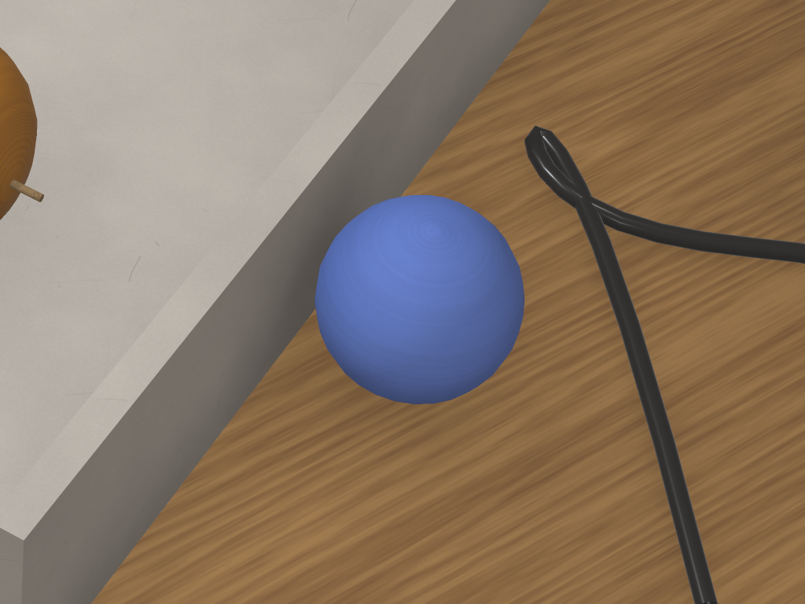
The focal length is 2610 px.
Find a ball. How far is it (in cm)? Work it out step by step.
Location: (419, 299)
Opposite edges: (314, 299), (523, 299)
Span in the image = 523 - 314 = 209 px
True span ≈ 6.0 cm
Distance from the camera = focal length · true span / span in the image = 2610 · 6.0 / 209 = 74.9 cm
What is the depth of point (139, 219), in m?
0.805
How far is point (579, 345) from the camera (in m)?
0.801
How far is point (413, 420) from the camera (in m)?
0.773
